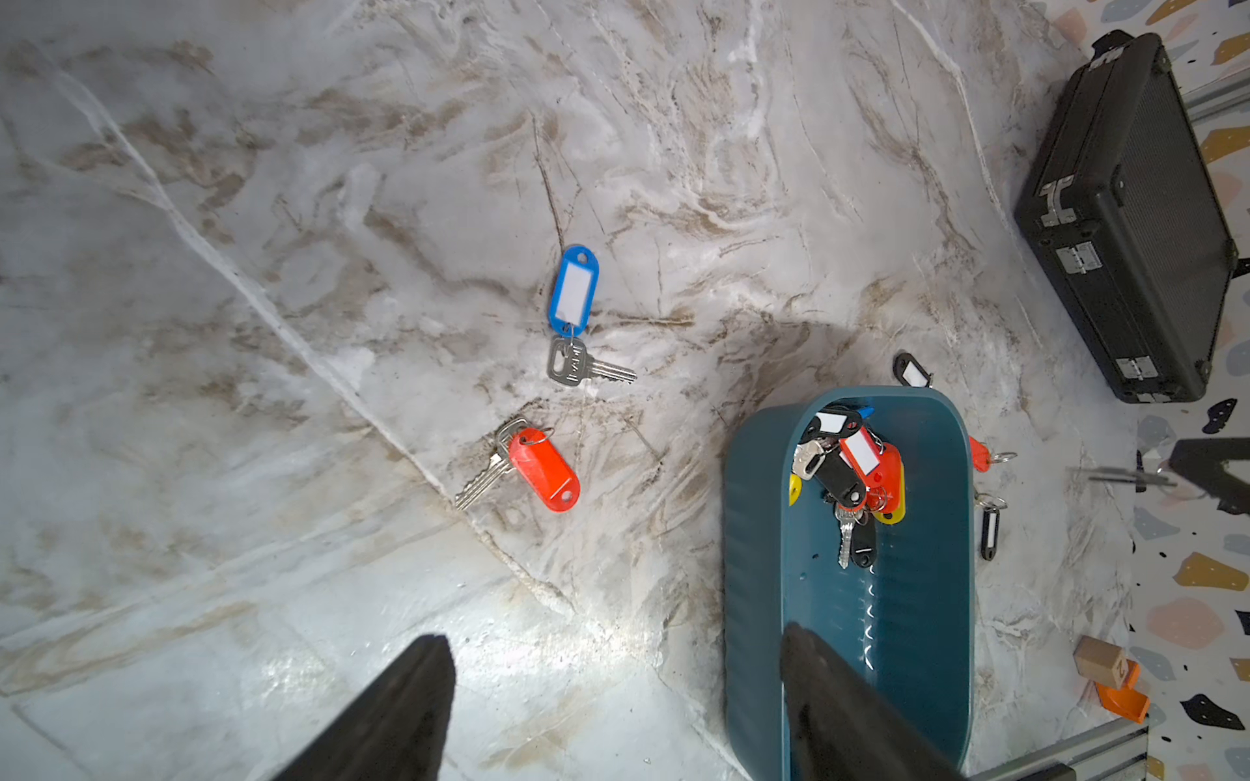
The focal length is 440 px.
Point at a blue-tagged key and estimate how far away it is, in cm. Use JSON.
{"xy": [579, 267], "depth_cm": 23.7}
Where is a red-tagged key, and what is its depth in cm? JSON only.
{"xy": [536, 457], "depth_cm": 22.4}
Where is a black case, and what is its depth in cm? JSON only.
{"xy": [1117, 209], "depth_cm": 37.7}
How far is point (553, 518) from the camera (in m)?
0.235
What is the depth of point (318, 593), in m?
0.192
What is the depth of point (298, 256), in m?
0.188
